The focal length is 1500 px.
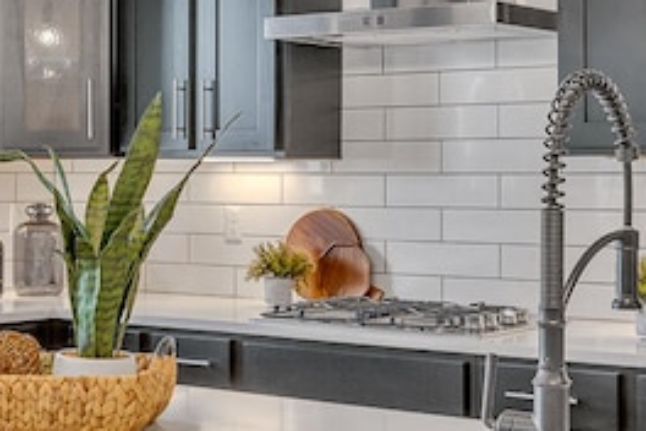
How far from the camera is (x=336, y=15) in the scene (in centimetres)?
448

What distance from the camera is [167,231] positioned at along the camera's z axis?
219 inches

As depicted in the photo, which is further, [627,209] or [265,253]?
[265,253]

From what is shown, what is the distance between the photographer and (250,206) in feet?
17.3

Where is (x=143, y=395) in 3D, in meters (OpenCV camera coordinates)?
(-0.30, 0.30, 2.50)

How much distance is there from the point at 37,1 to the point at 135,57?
40 centimetres

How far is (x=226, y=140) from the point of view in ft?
16.0

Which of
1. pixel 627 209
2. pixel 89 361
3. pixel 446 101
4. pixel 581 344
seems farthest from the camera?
pixel 446 101

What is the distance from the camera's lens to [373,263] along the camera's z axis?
5.00m

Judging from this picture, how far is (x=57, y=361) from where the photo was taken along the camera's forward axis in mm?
2588

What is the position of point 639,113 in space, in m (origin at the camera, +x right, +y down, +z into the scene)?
(0.87, -0.28, 4.12)

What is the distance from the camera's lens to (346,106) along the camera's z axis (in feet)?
16.6

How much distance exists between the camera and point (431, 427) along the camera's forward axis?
2.70 m

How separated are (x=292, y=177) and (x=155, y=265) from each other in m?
0.70

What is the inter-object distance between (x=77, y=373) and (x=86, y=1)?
2724mm

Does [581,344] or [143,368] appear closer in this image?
[143,368]

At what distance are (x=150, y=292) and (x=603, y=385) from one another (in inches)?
84.7

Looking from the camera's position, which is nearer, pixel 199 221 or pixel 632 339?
pixel 632 339

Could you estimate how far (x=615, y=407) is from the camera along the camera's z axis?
3.82m

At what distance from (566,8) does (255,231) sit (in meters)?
1.52

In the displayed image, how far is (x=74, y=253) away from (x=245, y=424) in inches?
17.2

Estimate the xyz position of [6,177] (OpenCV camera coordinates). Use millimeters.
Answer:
(-1229, -147, 5817)

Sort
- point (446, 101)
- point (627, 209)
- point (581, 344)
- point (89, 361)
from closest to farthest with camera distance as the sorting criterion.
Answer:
point (627, 209)
point (89, 361)
point (581, 344)
point (446, 101)
